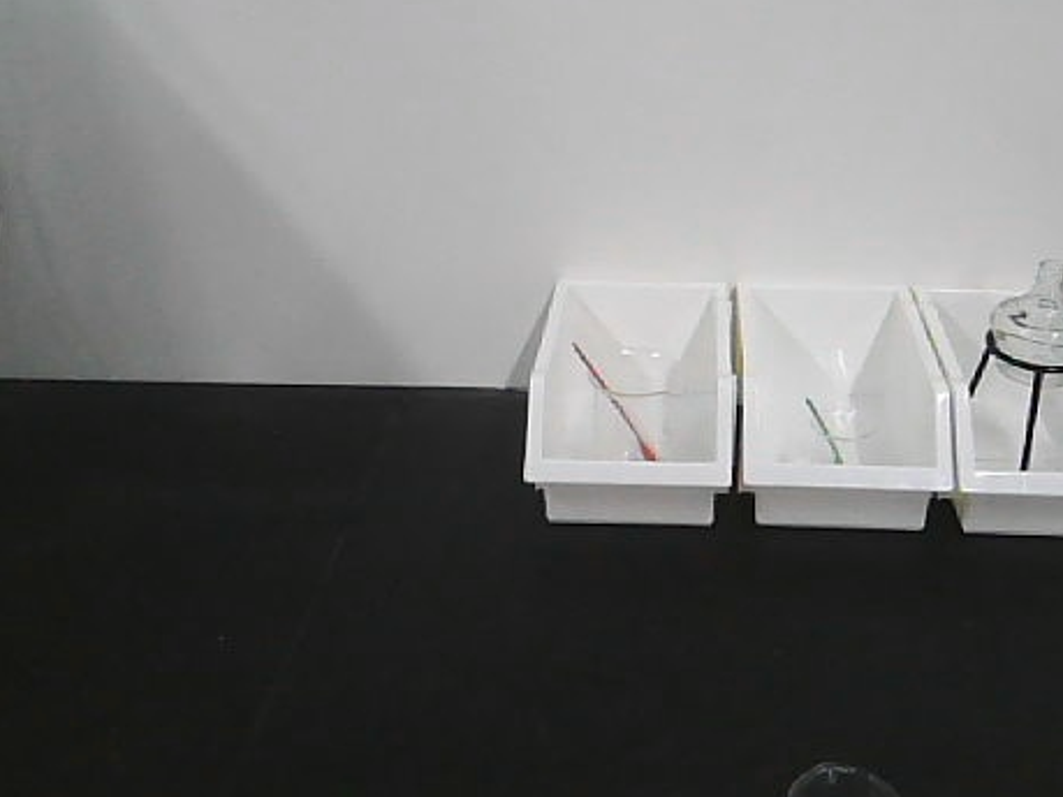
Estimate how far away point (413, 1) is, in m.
0.934
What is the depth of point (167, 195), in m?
1.018
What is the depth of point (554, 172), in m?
0.989
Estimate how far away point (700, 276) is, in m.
1.025
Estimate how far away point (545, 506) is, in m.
0.880
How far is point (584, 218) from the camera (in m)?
1.008
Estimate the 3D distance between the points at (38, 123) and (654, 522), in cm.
63.6
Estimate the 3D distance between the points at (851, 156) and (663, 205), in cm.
16.7
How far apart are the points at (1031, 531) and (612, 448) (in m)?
0.343
